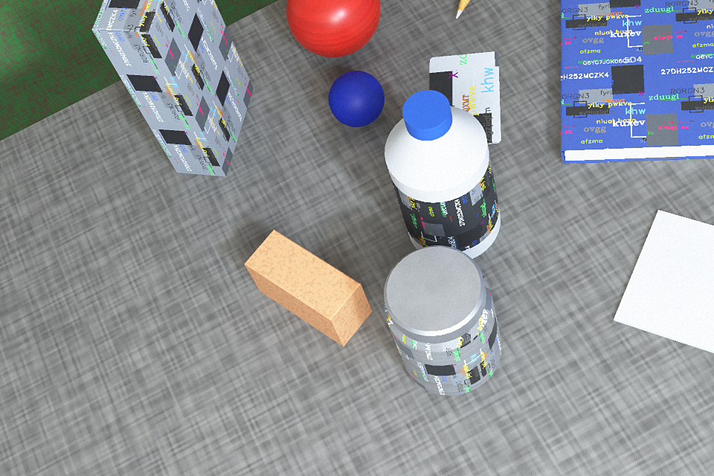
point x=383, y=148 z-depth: 903 mm
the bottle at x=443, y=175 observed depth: 755 mm
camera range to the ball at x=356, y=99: 883 mm
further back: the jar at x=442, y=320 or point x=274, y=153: Point x=274, y=153
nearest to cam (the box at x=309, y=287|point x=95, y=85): The box at x=309, y=287
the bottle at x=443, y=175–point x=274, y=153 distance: 206 mm
